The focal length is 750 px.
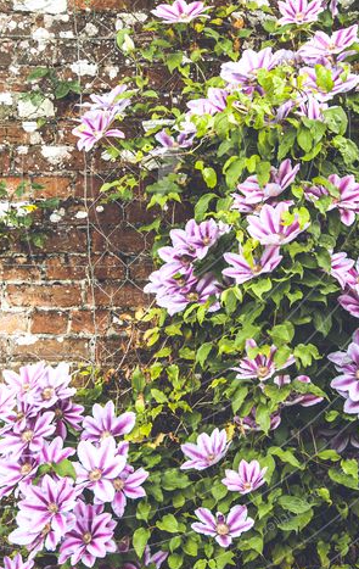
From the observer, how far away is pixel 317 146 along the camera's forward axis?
6.42 feet

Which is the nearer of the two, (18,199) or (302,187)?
(302,187)

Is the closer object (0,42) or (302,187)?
(302,187)

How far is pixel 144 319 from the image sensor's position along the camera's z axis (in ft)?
7.46

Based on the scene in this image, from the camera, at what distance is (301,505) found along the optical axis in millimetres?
2029

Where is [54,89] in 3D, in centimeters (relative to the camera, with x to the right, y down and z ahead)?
(-41, -63, 235)

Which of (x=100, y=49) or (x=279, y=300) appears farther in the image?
(x=100, y=49)

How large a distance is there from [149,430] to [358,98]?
3.74ft

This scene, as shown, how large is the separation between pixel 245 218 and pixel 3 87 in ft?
3.09

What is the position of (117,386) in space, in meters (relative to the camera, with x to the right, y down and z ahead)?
(-0.20, 0.32, 2.39)

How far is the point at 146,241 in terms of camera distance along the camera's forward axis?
2392 millimetres

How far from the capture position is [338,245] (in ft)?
6.83

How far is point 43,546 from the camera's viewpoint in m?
2.15

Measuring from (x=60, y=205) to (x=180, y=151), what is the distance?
45cm

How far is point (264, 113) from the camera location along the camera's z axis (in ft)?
6.54

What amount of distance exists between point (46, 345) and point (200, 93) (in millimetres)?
940

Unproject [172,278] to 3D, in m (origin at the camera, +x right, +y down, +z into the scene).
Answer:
(-0.02, -0.02, 2.14)

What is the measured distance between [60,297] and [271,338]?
0.75 metres

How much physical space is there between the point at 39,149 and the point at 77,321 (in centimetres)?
57

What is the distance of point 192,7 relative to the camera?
217cm

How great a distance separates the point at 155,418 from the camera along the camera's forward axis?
7.60 ft
